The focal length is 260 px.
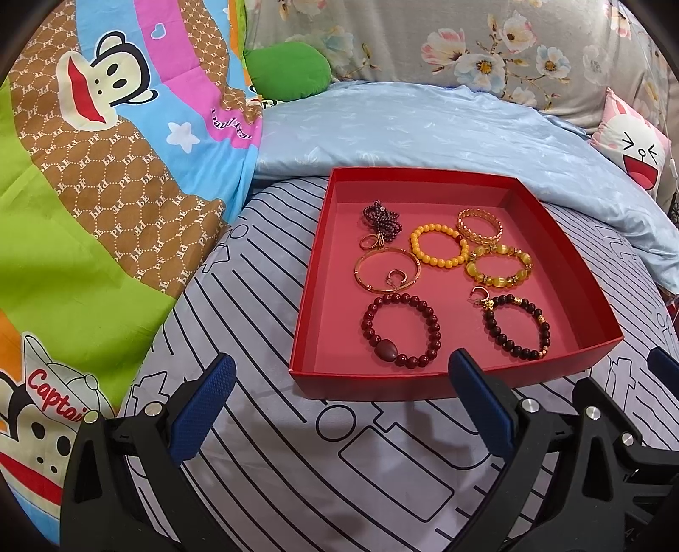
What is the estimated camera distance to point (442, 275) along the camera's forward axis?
224mm

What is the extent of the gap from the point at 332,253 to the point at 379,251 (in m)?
0.046

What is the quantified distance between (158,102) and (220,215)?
23.0 centimetres

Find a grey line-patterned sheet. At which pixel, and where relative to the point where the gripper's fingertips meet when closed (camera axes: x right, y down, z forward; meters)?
[339,458], offset (0.000, 0.076, 0.001)

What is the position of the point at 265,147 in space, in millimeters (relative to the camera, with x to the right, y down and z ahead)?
(-124, -215, 386)

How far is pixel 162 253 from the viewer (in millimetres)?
259

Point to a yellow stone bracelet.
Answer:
(499, 268)

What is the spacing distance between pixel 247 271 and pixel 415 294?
6.22 inches

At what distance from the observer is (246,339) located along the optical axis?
0.633ft

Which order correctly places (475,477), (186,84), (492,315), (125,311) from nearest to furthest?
(475,477)
(492,315)
(125,311)
(186,84)

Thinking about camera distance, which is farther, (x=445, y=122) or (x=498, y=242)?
(x=445, y=122)

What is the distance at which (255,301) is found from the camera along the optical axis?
219 mm

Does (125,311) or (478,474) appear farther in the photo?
(125,311)

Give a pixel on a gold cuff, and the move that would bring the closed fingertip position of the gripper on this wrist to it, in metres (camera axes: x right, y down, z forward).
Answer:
(479,224), offset (0.164, -0.095, 0.140)

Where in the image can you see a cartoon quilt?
[106,191]

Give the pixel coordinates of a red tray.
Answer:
(564, 259)

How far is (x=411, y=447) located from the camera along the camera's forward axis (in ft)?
0.433

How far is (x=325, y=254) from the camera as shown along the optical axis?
0.752ft

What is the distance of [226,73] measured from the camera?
415 mm

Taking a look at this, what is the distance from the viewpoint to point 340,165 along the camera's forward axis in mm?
338

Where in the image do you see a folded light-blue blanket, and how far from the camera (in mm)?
(424, 127), 432 mm

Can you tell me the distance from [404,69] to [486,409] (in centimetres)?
111.8

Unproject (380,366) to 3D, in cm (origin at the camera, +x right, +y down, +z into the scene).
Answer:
(2.8, 6.2, 17.1)
